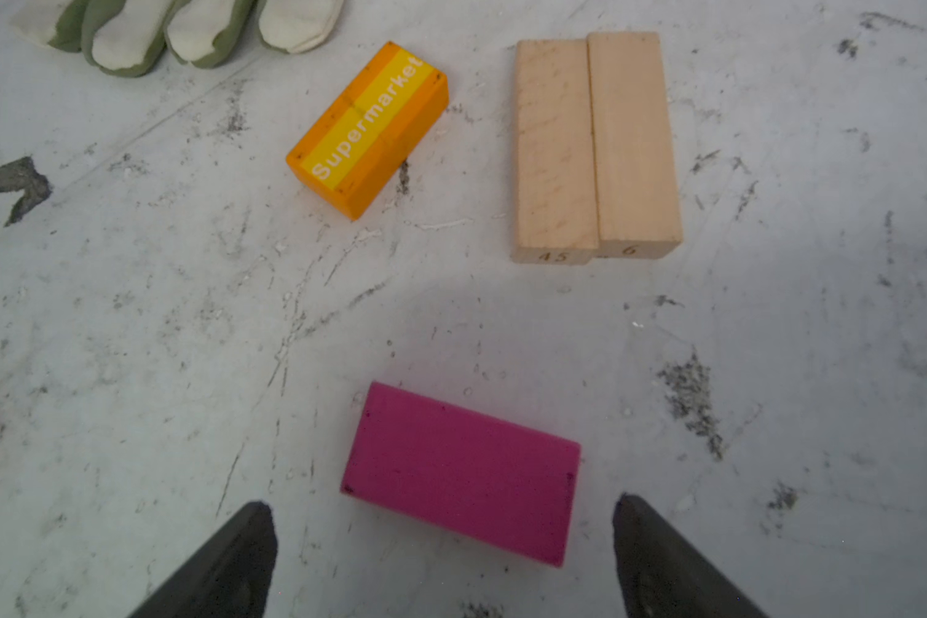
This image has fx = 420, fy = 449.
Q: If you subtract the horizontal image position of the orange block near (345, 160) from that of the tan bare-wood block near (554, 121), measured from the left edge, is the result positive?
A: yes
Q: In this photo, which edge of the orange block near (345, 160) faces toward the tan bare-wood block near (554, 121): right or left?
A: right
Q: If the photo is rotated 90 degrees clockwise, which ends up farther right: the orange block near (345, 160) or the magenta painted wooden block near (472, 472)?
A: the orange block
